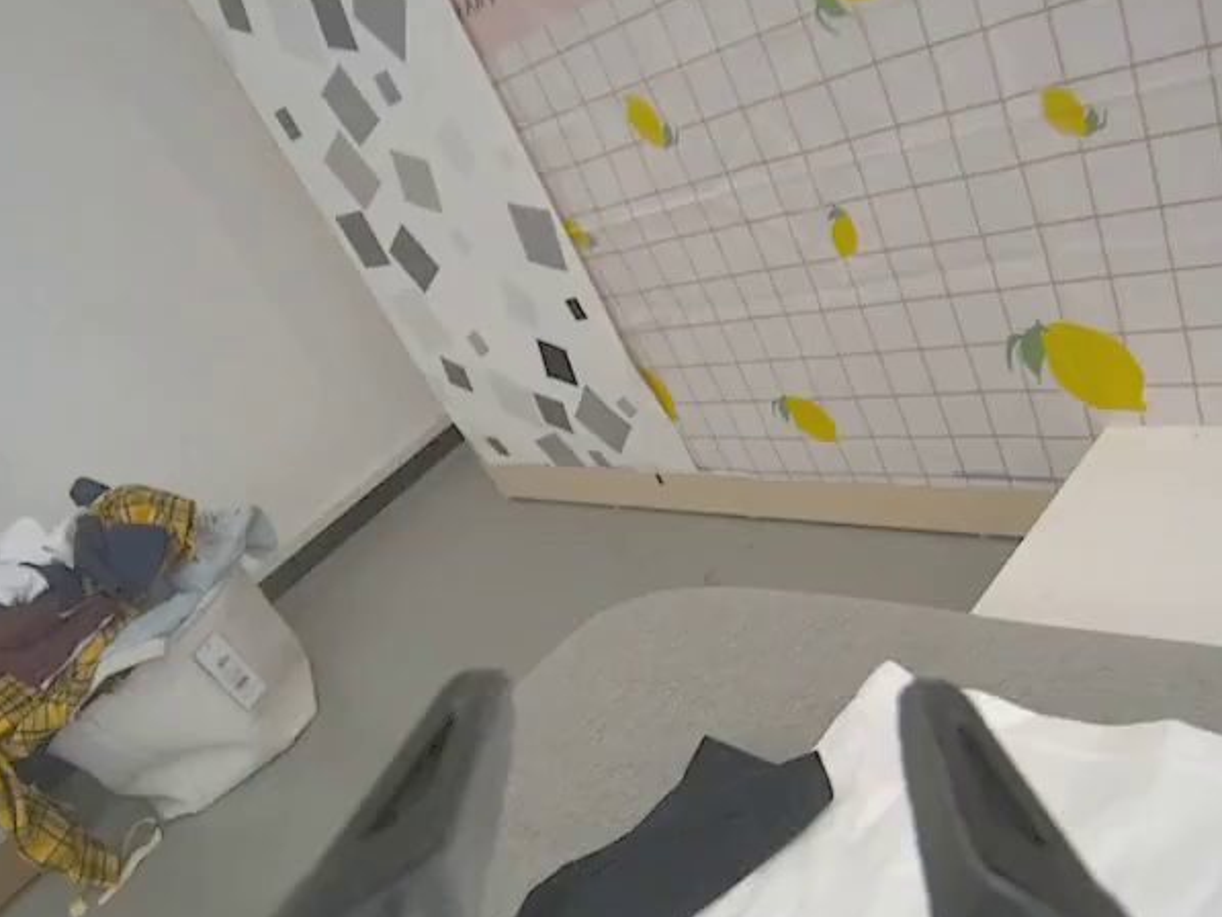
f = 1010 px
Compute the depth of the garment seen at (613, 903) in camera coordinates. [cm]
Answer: Roughly 39.3 centimeters from the viewpoint.
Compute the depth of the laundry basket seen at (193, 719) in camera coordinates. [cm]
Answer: Roughly 140.1 centimeters from the viewpoint.
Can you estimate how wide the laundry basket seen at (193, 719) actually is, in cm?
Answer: Approximately 21.7 centimeters.
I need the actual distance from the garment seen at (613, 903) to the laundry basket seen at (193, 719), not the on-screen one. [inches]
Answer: I get 47.1 inches.
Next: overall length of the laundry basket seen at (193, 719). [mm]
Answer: 335 millimeters, roughly.
